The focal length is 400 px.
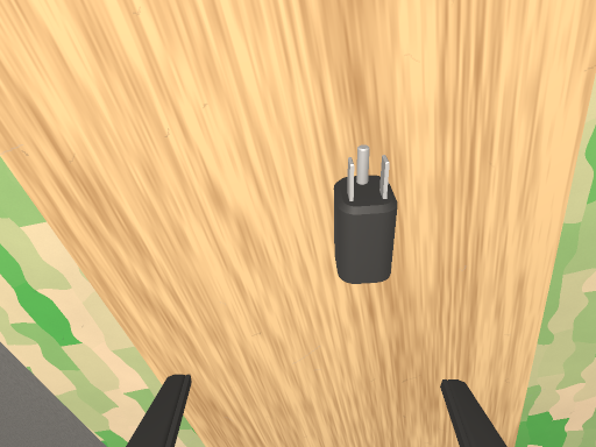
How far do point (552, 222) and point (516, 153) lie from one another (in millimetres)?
46

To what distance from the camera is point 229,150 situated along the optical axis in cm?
16.4

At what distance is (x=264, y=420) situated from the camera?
11.21 inches

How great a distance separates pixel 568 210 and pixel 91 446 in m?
2.154

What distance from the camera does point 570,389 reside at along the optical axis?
273 millimetres

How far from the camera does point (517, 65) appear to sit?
147 millimetres

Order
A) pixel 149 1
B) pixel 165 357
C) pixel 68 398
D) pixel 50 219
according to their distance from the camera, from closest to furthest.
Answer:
1. pixel 149 1
2. pixel 50 219
3. pixel 165 357
4. pixel 68 398

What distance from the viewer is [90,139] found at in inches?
6.27

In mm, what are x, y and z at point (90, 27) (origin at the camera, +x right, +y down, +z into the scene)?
(-71, -67, 136)

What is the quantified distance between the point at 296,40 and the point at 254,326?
151 mm

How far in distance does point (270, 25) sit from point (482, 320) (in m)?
0.192

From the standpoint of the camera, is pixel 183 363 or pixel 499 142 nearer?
pixel 499 142

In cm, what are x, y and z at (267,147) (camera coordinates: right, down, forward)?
(-1.3, -3.1, 16.3)

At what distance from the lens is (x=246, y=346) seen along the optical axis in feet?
0.775

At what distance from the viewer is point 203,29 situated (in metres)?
0.138

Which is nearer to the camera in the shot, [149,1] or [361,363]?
[149,1]

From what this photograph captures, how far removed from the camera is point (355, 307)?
22.0cm
